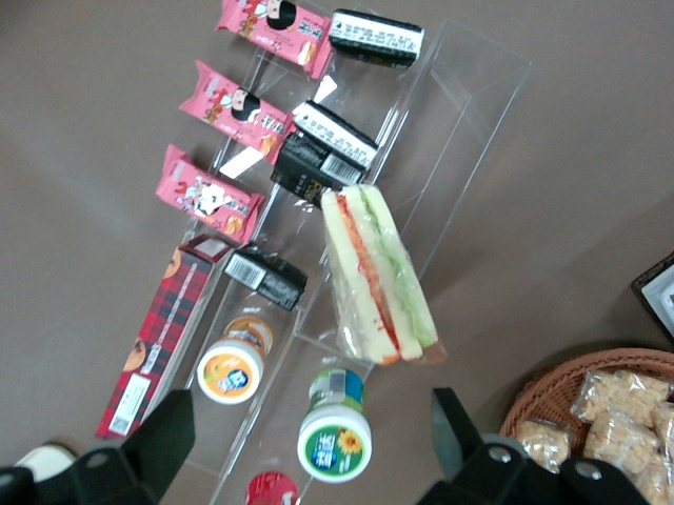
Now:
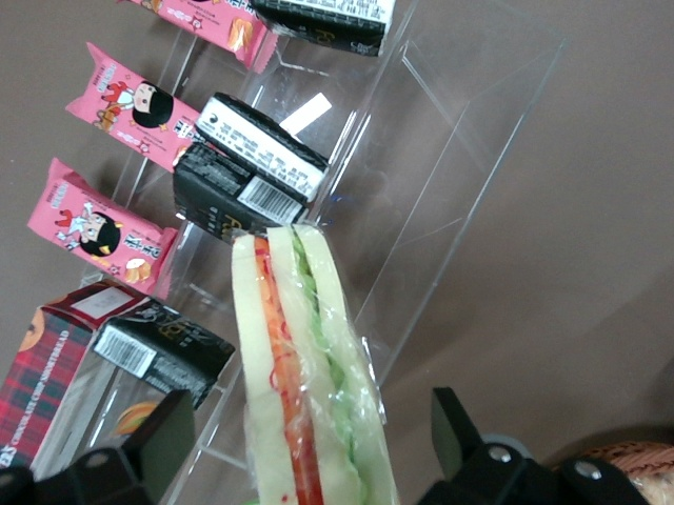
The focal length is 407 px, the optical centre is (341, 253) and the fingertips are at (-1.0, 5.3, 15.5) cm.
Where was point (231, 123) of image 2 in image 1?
[316, 119]
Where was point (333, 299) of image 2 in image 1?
[389, 226]
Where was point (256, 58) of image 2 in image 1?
[317, 69]
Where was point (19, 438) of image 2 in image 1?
[163, 338]
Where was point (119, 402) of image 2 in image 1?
[223, 318]
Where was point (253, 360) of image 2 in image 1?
[346, 260]
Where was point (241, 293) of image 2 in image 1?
[332, 224]
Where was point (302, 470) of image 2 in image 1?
[382, 308]
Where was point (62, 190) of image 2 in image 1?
[180, 168]
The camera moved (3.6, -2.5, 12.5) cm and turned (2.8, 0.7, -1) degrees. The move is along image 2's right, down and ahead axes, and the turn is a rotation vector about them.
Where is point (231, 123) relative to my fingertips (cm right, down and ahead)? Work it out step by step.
In image 1: (316, 119)
Lens distortion: small
Without the rotation = (316, 119) rotated by (-2.8, -0.7, 1) degrees = (314, 140)
Disparity in x = 314 - 231 = 83 px
Pixels from centre = 314 - 341 = -27 px
Depth = (focal length * move right - pixels from centre * move ahead) / disparity = (407 * 3.6 - (-27) * 12.5) / 83 = (1465.2 - (-337.5)) / 83 = 1802.7 / 83 = 21.7 cm
Right of the camera = (x - centre x) * depth / focal length = (231 - 341) * 21.7 / 407 = -5.9 cm
Down from the camera = (y - centre y) * depth / focal length = (123 - 253) * 21.7 / 407 = -6.9 cm
From the fingertips = (right, down, depth) - fingertips = (-5.9, -6.9, 21.7) - (-1.0, 5.3, 15.5) = (-4.9, -12.2, 6.2) cm
Between the fingers? no
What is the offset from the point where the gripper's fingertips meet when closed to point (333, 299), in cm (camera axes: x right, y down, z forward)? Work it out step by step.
In image 1: (389, 226)
Lens distortion: small
Without the rotation = (389, 226) rotated by (-2.8, -0.7, 1) degrees = (384, 247)
Disparity in y = 247 - 299 = -52 px
Pixels from centre = 247 - 253 = -6 px
Depth = (focal length * move down - pixels from centre * move ahead) / disparity = (407 * (-2.5) - (-6) * 12.5) / (-52) = (-1017.5 - (-75)) / (-52) = -942.5 / (-52) = 18.1 cm
Right of the camera = (x - centre x) * depth / focal length = (333 - 341) * 18.1 / 407 = -0.4 cm
Down from the camera = (y - centre y) * depth / focal length = (299 - 253) * 18.1 / 407 = 2.0 cm
From the fingertips = (right, down, depth) - fingertips = (-0.4, 2.0, 18.1) - (-1.0, 5.3, 15.5) = (0.6, -3.3, 2.6) cm
Between the fingers? no
